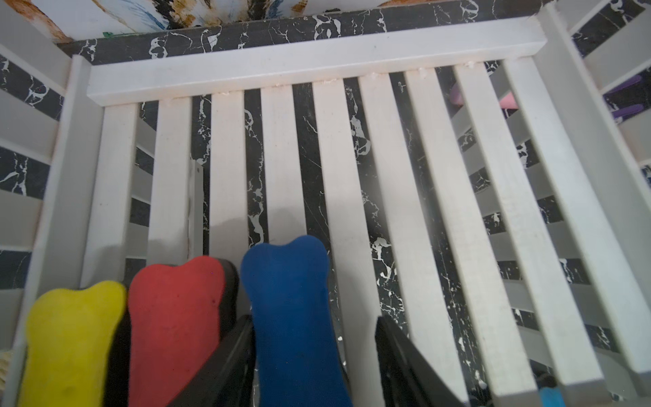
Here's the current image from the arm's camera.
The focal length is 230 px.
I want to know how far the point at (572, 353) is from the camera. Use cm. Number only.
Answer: 10.0
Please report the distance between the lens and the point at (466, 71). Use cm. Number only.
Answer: 14.1
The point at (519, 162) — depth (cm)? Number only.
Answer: 12.4
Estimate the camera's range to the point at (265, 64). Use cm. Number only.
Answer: 13.2
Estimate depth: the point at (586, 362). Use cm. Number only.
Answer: 9.9
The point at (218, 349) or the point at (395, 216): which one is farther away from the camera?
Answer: point at (395, 216)
